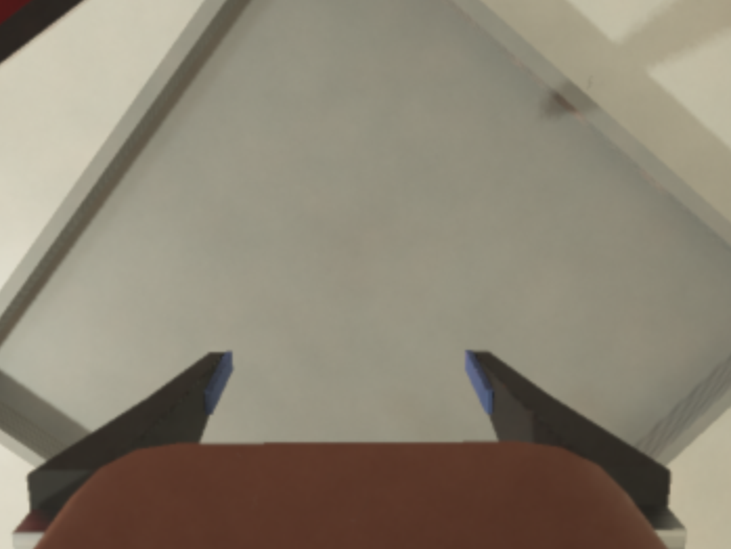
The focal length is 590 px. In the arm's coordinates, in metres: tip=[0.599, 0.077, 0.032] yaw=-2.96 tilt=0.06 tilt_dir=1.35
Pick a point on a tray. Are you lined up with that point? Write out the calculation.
Tray: at (371, 227)
Going straight down, the gripper lands at: (353, 265)
Offset right in the image ≈ 0.007 m
Offset up in the image ≈ 0.017 m
Image right, in the arm's axes = (cos(yaw), sin(yaw)) = (cos(-2.96), sin(-2.96)) = (-0.984, -0.181)
Image up, in the arm's axes = (-sin(yaw), cos(yaw)) = (0.181, -0.984)
Move = offset right × image right + offset up × image up = 0.007 × (-0.984, -0.181) + 0.017 × (0.181, -0.984) = (-0.004, -0.018) m
New position = tip + move = (0.599, 0.077) + (-0.004, -0.018) = (0.595, 0.059) m
Length of the move = √((-0.004)² + (-0.018)²) = 0.018 m
Lined up (within 0.02 m)? 0.018 < 0.02, so yes
